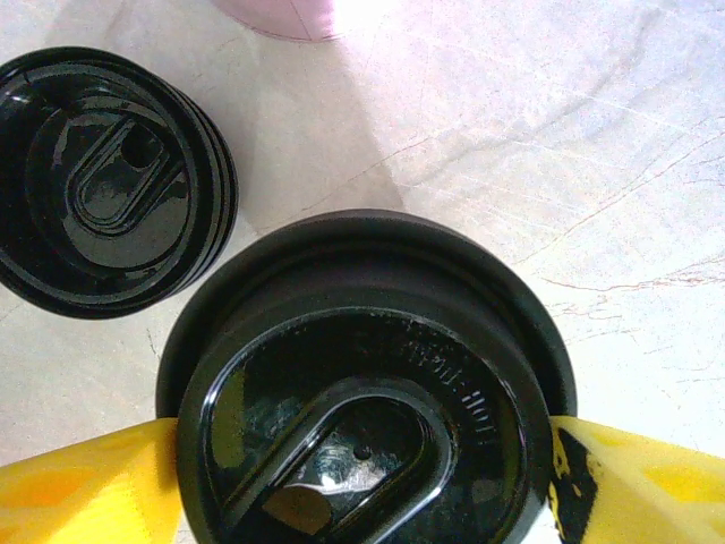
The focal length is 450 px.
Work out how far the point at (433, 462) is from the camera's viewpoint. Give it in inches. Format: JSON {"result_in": 3.2}
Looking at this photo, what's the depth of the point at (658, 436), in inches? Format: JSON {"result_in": 8.3}
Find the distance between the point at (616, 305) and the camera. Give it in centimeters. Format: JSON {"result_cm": 19.8}
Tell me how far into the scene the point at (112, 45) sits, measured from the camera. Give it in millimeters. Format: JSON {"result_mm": 181}
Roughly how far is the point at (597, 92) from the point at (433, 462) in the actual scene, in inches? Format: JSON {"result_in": 6.6}
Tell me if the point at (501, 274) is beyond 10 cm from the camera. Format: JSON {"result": false}
